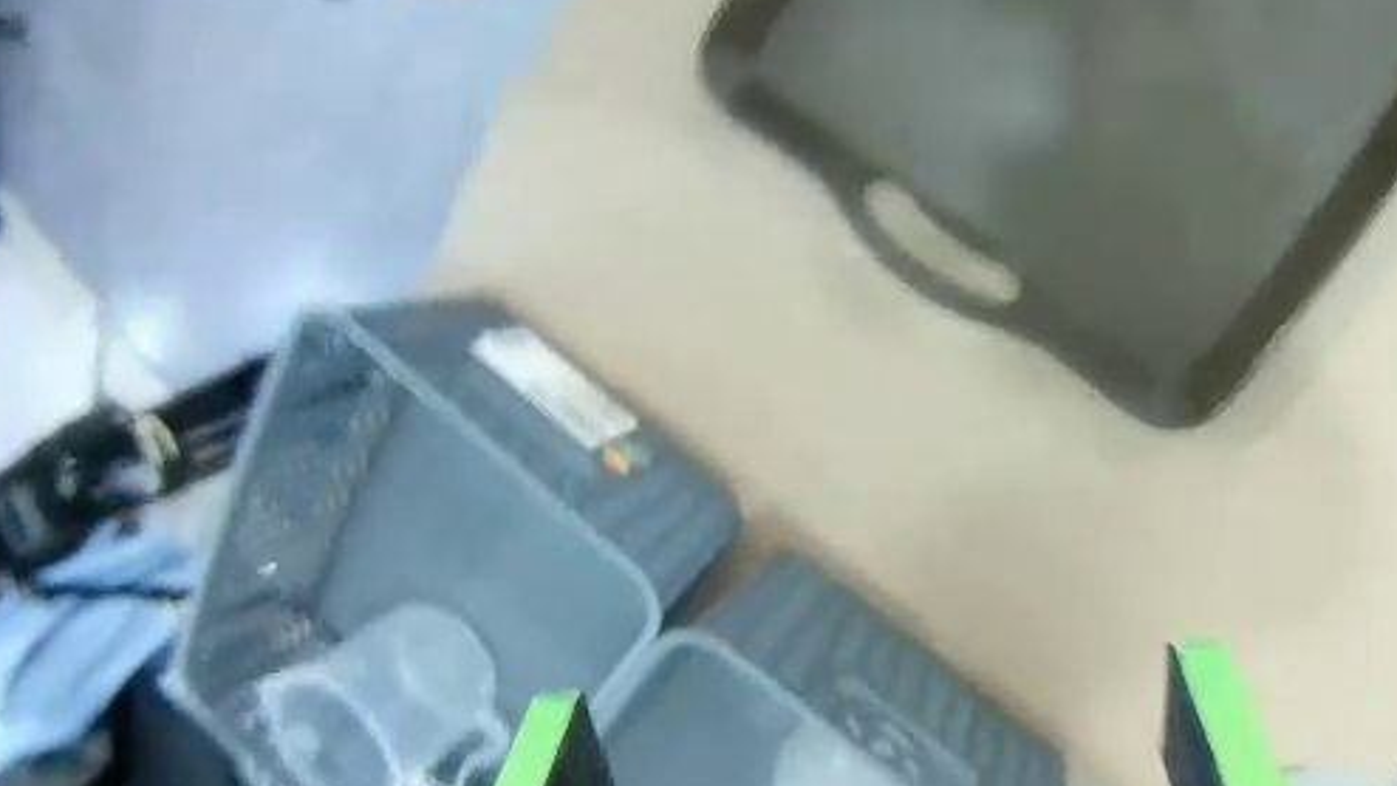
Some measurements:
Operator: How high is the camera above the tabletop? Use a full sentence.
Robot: The camera is 0.472 m above the tabletop.
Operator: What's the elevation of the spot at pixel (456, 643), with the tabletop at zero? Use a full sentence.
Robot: Measured up from the tabletop, the spot at pixel (456, 643) is at 0.027 m.
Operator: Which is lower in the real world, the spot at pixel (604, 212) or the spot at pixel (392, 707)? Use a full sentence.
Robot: Of the spot at pixel (604, 212) and the spot at pixel (392, 707), the spot at pixel (604, 212) is lower.
